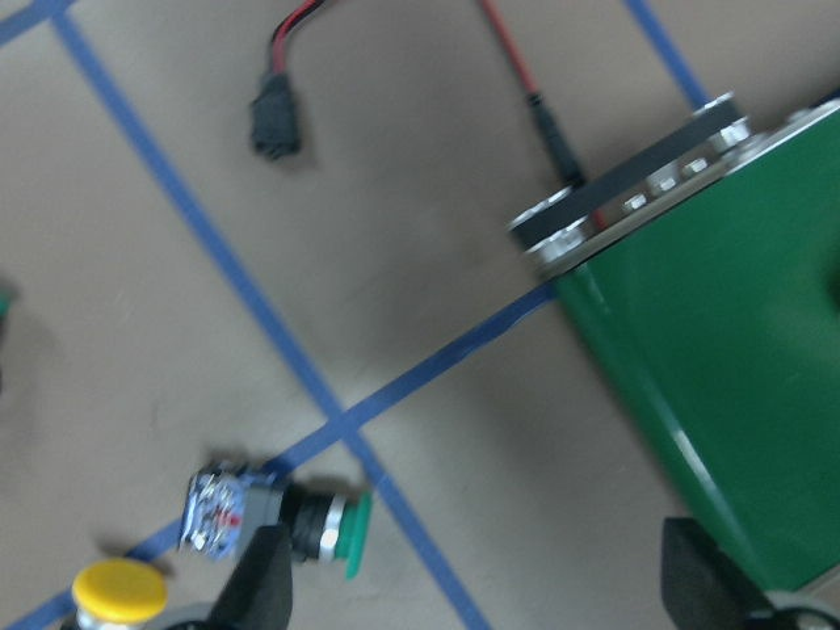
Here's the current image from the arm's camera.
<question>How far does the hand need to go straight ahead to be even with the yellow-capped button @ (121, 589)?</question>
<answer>0.089m</answer>
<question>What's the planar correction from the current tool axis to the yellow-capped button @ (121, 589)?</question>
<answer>left 0.142m, down 0.069m</answer>
